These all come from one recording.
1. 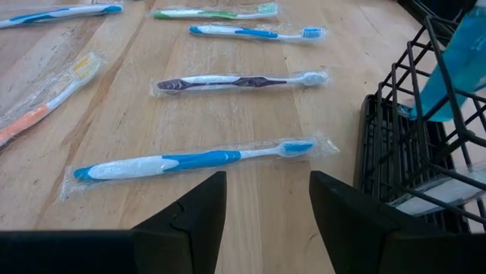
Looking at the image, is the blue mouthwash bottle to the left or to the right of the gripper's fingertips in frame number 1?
Right.

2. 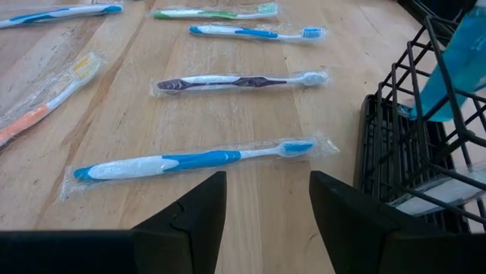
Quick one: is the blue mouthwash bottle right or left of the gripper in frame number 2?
Right.

